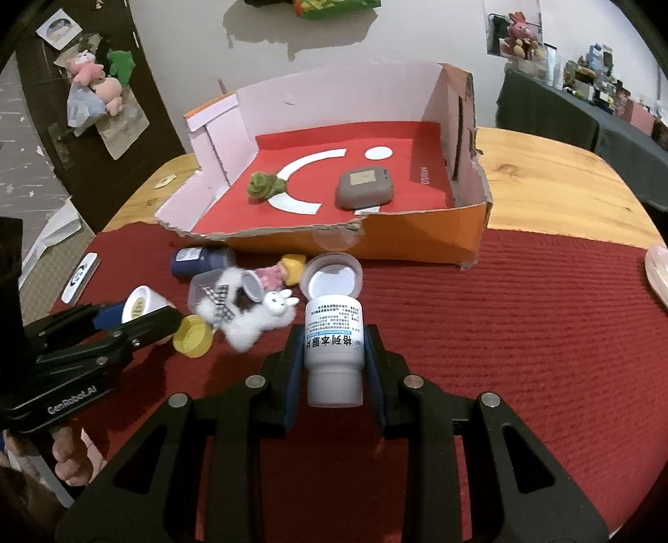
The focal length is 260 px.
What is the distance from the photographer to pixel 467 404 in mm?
67

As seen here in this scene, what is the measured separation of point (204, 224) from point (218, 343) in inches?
5.69

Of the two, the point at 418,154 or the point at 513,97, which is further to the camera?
the point at 513,97

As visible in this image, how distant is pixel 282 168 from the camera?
0.301 m

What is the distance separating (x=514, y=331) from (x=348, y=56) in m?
1.191

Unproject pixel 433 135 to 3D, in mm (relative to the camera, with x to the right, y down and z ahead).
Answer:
(124, -162, 272)

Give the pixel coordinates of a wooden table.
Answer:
[555,188]

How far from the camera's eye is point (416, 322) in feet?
0.477

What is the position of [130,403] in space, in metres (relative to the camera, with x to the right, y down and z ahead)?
(-0.161, 0.108, 0.135)

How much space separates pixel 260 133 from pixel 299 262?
25.8 centimetres

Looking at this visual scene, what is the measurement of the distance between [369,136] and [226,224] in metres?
0.207

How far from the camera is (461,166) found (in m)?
0.200

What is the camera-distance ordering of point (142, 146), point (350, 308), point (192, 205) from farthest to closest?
point (142, 146) > point (192, 205) > point (350, 308)

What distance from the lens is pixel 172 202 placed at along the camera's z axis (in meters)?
0.222

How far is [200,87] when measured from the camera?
102.0 centimetres

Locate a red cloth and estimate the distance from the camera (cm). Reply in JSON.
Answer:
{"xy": [522, 334], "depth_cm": 12.2}

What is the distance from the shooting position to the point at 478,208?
121 mm

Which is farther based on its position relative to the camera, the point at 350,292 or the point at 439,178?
the point at 439,178

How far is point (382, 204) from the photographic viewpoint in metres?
0.208
